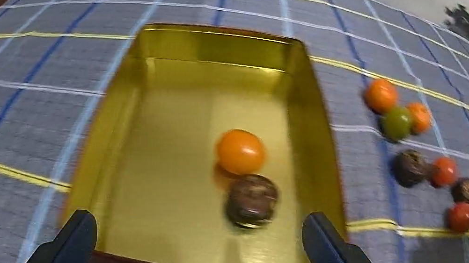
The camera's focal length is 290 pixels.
Across, is the dark brown fruit seen at (252, 194) bigger than 2 cm? Return a boolean. True
Which object has the greater depth, the dark brown fruit seen at (252, 194) or the round orange fruit seen at (380, 95)? The more distant is the round orange fruit.
The dark brown fruit seen at (252, 194) to the round orange fruit seen at (380, 95), how far? My estimate is 19.9 cm.
Give me the depth of the greenish fruit seen at (396, 122). The camera is 24.5 cm from the greenish fruit seen at (396, 122).
